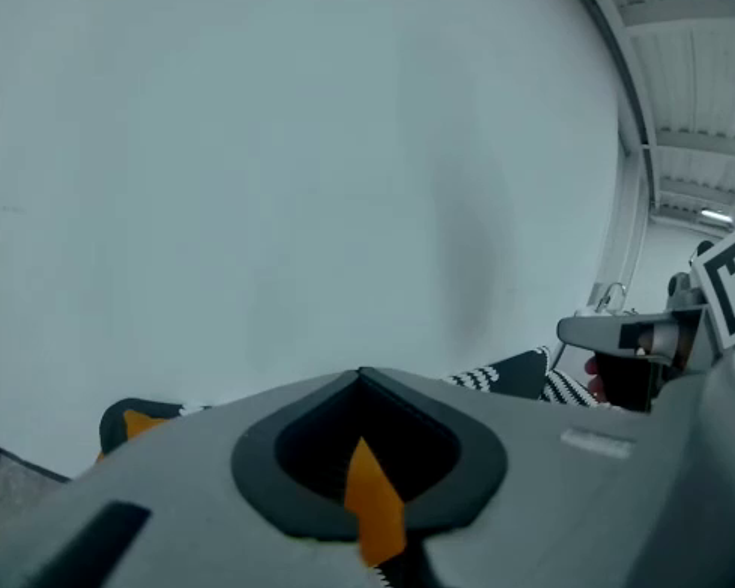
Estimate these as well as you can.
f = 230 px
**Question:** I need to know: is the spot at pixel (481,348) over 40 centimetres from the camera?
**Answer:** Yes

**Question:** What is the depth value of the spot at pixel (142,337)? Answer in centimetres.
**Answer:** 30.1

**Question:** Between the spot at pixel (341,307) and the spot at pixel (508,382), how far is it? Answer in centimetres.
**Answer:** 73.8

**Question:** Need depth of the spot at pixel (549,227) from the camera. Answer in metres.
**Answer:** 0.678

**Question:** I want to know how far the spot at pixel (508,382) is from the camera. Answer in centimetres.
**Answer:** 77.8

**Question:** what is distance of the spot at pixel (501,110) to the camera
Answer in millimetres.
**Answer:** 421

